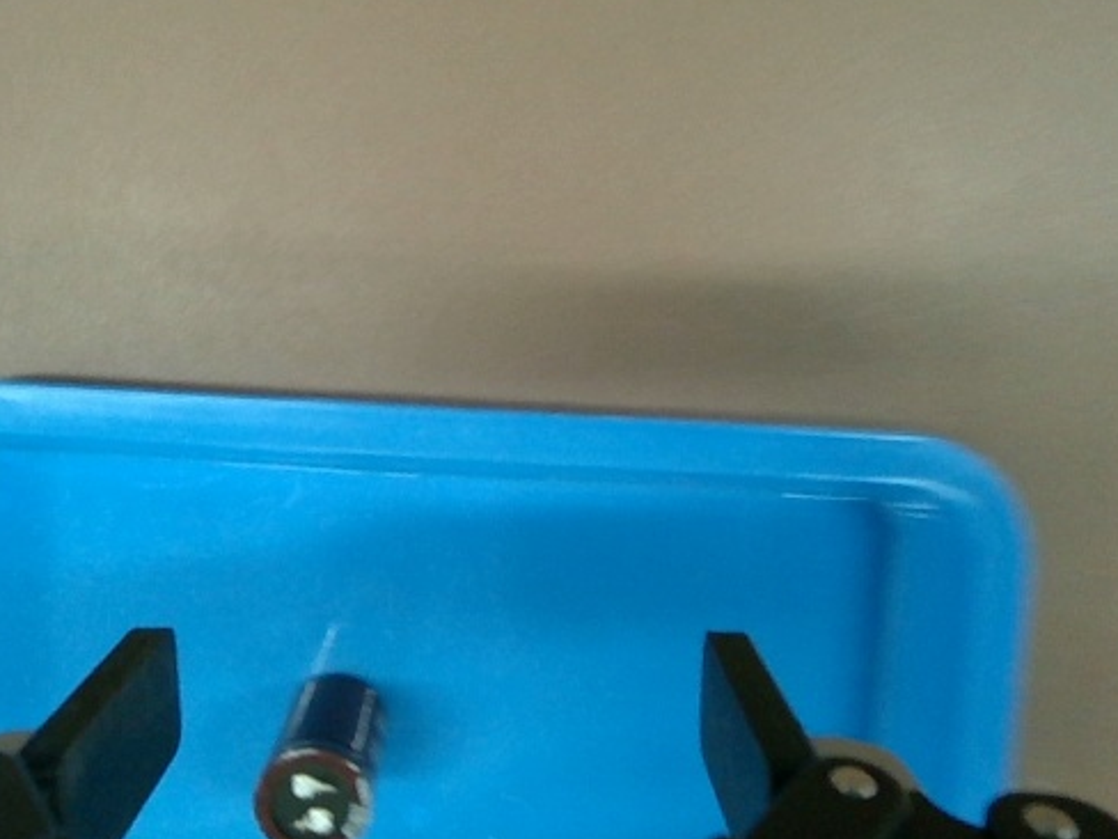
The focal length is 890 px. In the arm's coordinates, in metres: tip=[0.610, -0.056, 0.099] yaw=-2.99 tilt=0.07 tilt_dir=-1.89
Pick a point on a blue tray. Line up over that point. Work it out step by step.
Blue tray: pixel (521, 569)
Spot straight below the gripper: (451, 541)
Offset right in the picture ≈ 0.022 m
Offset up in the picture ≈ -0.009 m
Picture right, in the arm's axes = (cos(yaw), sin(yaw)) = (cos(-2.99), sin(-2.99)) = (-0.989, -0.151)
Picture up, in the arm's axes = (-sin(yaw), cos(yaw)) = (0.151, -0.989)
Move = offset right · picture right + offset up · picture up = 0.022 · (-0.989, -0.151) + (-0.009) · (0.151, -0.989) = (-0.023, 0.006) m
Target = tip + move = (0.610, -0.056) + (-0.023, 0.006) = (0.587, -0.050) m
Distance to move = √((-0.023)² + 0.006²) = 0.024 m
Already lined up (within 0.02 m)? 0.024 ≥ 0.02, so no
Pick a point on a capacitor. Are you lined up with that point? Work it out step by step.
Capacitor: pixel (312, 798)
Spot straight below the gripper: (451, 541)
Offset right in the picture ≈ -0.034 m
Offset up in the picture ≈ -0.053 m
Picture right, in the arm's axes = (cos(yaw), sin(yaw)) = (cos(-2.99), sin(-2.99)) = (-0.989, -0.151)
Picture up, in the arm's axes = (-sin(yaw), cos(yaw)) = (0.151, -0.989)
Move = offset right · picture right + offset up · picture up = -0.034 · (-0.989, -0.151) + (-0.053) · (0.151, -0.989) = (0.026, 0.058) m
Target = tip + move = (0.610, -0.056) + (0.026, 0.058) = (0.636, 0.002) m
Distance to move = √(0.026² + 0.058²) = 0.064 m
Lined up (within 0.02 m)? 0.064 ≥ 0.02, so no
